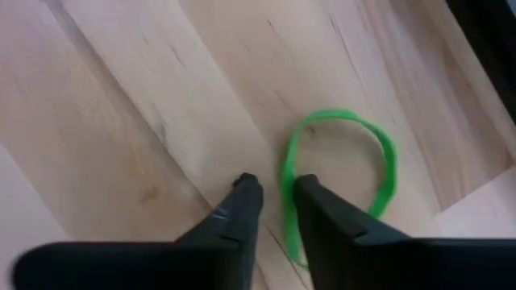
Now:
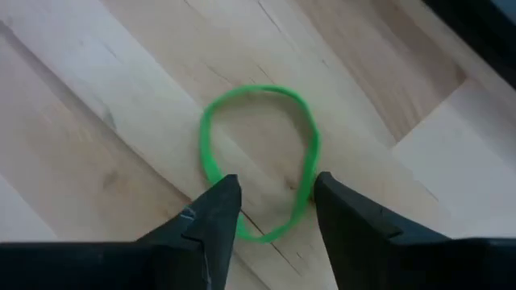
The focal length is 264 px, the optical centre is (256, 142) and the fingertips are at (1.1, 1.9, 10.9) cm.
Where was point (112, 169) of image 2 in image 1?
[153, 185]
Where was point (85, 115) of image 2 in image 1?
[137, 124]
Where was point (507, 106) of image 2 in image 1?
out of view
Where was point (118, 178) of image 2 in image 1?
[158, 194]
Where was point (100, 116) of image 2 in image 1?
[152, 127]
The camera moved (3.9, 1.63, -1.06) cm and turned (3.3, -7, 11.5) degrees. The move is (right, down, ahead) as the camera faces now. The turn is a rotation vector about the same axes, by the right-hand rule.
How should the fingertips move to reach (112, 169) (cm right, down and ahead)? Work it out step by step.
Match in image 1: (153, 185)
Lens distortion: small
Without the rotation = (153, 185) rotated by (-3.3, 7, -11.5) degrees = (199, 215)
Disparity in x = 199 - 112 = 87 px
Pixels from centre = 199 - 256 = -57 px
Depth = (focal length * move right - pixels from centre * move ahead) / disparity = (264 * 3.9 - (-57) * (-1.06)) / 87 = (1029.6 - 60.42) / 87 = 969.18 / 87 = 11.1 cm
Right of the camera = (x - centre x) * depth / focal length = (112 - 256) * 11.1 / 264 = -6.1 cm
Down from the camera = (y - centre y) * depth / focal length = (169 - 142) * 11.1 / 264 = 1.1 cm
From the fingertips = (right, down, depth) - fingertips = (-6.1, 1.1, 11.1) - (1.1, 1.9, 10.9) = (-7.2, -0.8, 0.2) cm
Is that point where the fingertips would close? no
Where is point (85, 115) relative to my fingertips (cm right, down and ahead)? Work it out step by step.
Match in image 1: (137, 124)
Lens distortion: small
Without the rotation = (137, 124) rotated by (-3.3, 7, -11.5) degrees = (174, 159)
Disparity in x = 174 - 85 = 89 px
Pixels from centre = 174 - 256 = -82 px
Depth = (focal length * move right - pixels from centre * move ahead) / disparity = (264 * 3.9 - (-82) * (-1.06)) / 89 = (1029.6 - 86.92) / 89 = 942.68 / 89 = 10.6 cm
Right of the camera = (x - centre x) * depth / focal length = (85 - 256) * 10.6 / 264 = -6.9 cm
Down from the camera = (y - centre y) * depth / focal length = (115 - 142) * 10.6 / 264 = -1.1 cm
From the fingertips = (right, down, depth) - fingertips = (-6.9, -1.1, 10.6) - (1.1, 1.9, 10.9) = (-8.0, -3.0, -0.3) cm
Is that point where the fingertips would close? no
